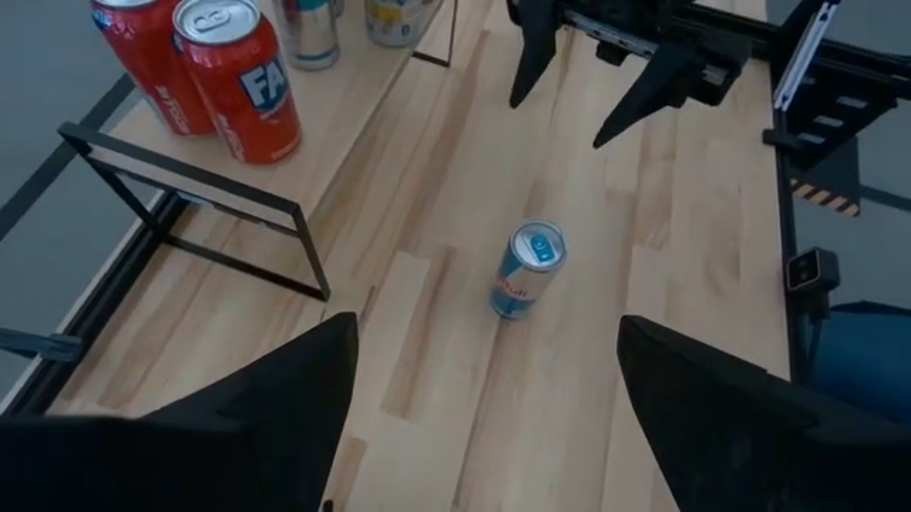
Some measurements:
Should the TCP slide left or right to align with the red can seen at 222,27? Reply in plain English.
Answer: In the photo, the red can seen at 222,27 is found to the left of the gripper.
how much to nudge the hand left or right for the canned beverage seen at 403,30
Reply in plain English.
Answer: To be in line with the canned beverage seen at 403,30, the fingertips should slide 67 mm to the left.
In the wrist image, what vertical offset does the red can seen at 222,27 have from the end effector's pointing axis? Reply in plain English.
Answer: Aligning the fingers with the red can seen at 222,27, as seen in the wrist camera, takes a vertical move of 96 mm up.
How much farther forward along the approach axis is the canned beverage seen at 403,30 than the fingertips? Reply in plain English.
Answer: In the gripper's forward direction, the gap from the tips to the canned beverage seen at 403,30 measures 413 mm.
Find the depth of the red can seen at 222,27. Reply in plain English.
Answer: From where the picture was taken, the red can seen at 222,27 is about 293 mm away.
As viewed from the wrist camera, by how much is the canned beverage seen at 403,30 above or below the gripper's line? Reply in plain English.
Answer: In the wrist view, the vertical jog that puts the tool tip in line with the canned beverage seen at 403,30 is 116 mm up.
